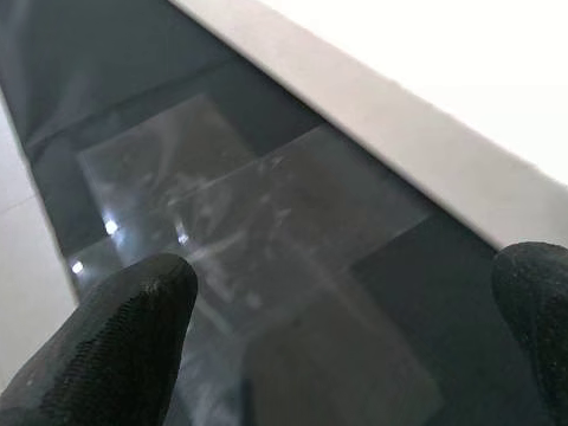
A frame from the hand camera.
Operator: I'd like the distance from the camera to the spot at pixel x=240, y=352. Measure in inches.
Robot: It's 6.3 inches away.
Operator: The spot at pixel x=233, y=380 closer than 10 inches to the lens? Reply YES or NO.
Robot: YES
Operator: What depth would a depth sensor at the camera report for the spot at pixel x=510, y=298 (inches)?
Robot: Roughly 3.5 inches from the viewpoint.
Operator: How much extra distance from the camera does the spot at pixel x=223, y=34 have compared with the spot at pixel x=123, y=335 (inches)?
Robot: Approximately 7.0 inches.
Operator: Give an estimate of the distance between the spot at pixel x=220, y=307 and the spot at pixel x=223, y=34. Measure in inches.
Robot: roughly 5.9 inches
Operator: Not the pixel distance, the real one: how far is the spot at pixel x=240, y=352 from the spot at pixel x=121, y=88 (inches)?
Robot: Approximately 6.2 inches.
